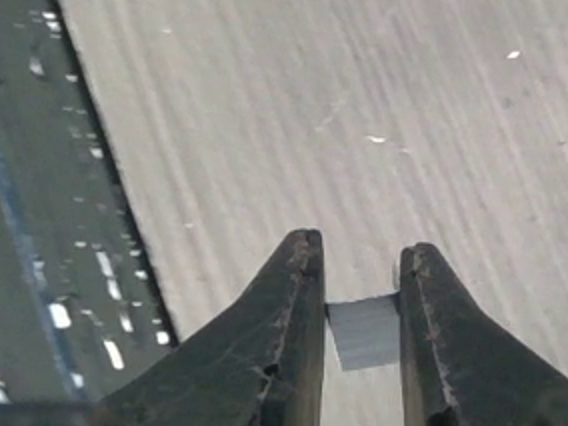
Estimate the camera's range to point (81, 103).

0.369 m

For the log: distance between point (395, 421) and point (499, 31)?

0.141 m

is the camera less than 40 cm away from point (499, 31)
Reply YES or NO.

YES

